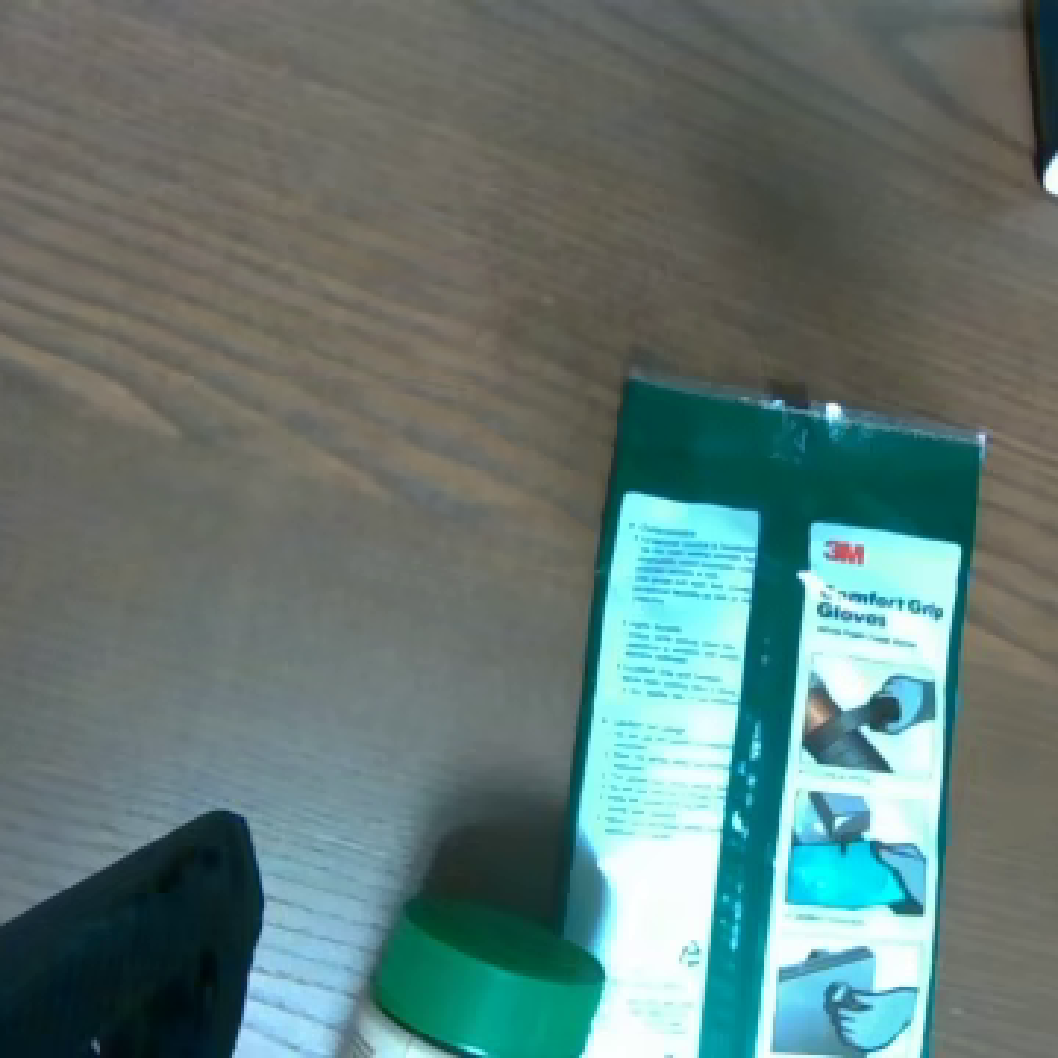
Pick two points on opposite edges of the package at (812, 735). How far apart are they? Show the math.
True span: about 13.6 cm
Edge pixels: (582, 714), (951, 748)
Apparent span = sqrt((951 - 582)^2 + (748 - 714)^2) = 371 px
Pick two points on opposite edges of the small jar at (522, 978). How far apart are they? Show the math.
True span: about 6.5 cm
Edge pixels: (374, 978), (603, 978)
Apparent span = 603 - 374 = 229 px
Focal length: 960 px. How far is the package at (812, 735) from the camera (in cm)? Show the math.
Distance = focal length * true span / apparent span = 960 * 13.6 / 371 = 35.2 cm
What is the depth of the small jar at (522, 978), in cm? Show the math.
Distance = focal length * true span / apparent span = 960 * 6.5 / 229 = 27.2 cm
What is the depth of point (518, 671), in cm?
33.2
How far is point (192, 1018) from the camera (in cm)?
8.5
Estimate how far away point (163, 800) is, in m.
0.30
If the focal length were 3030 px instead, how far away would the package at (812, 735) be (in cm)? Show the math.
Distance = focal length * true span / apparent span = 3030 * 13.6 / 371 = 111.1 cm
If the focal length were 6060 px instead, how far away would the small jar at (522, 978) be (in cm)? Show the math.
Distance = focal length * true span / apparent span = 6060 * 6.5 / 229 = 172.0 cm
